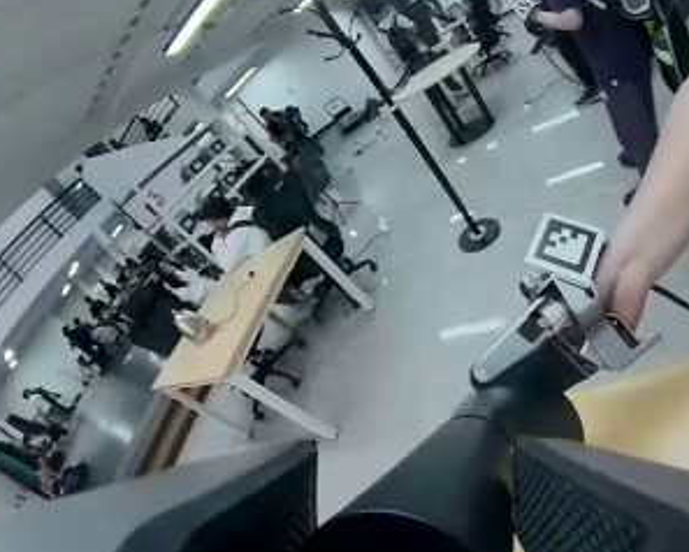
The depth of the surface at x=170, y=221 is 3.64 m.
A string stretched from the surface at x=170, y=221 to the surface at x=585, y=105 would measure 4.22 m.
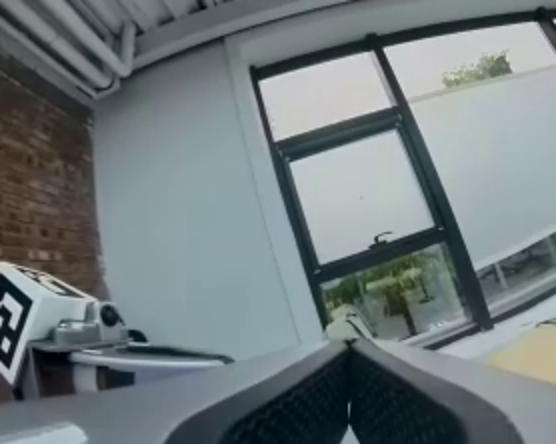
The depth of the surface at x=343, y=169 is 1.88 m.
A string stretched from the surface at x=315, y=109 to the surface at x=467, y=15 would measure 1.51 m.
